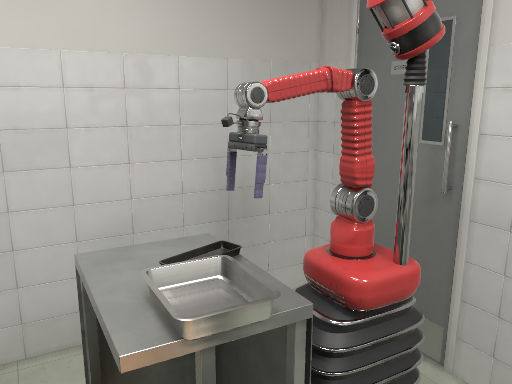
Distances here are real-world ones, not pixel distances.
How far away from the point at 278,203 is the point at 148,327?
2010 mm

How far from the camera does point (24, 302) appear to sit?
2287mm

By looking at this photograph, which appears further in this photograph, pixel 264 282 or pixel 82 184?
pixel 82 184

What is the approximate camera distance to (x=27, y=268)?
2.264 m

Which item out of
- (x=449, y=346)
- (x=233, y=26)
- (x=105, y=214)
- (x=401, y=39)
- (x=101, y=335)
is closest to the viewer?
(x=401, y=39)

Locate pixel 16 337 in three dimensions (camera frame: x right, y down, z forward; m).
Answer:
(-1.260, 0.766, 2.301)

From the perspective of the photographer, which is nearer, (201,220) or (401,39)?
(401,39)

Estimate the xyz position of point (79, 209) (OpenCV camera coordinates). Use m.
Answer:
(-0.943, 0.093, 2.335)

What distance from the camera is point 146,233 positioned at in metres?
2.543

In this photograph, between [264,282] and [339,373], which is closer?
[264,282]

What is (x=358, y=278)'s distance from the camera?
136.8 centimetres

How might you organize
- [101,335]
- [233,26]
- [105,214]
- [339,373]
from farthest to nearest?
[233,26], [105,214], [101,335], [339,373]

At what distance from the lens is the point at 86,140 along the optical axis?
7.504 feet

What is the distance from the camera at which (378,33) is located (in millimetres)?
2438

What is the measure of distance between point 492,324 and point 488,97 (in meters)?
1.030

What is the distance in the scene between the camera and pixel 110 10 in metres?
2.227

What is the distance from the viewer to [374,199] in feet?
4.915

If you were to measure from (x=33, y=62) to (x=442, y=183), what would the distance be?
2051 mm

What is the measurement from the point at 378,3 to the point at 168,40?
145.9 centimetres

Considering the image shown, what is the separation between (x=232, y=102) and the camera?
265.5 cm

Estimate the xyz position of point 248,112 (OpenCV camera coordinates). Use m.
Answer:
(-0.021, -0.221, 1.215)

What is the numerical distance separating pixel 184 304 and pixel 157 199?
58.95 inches

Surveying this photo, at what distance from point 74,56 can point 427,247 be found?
2.052m
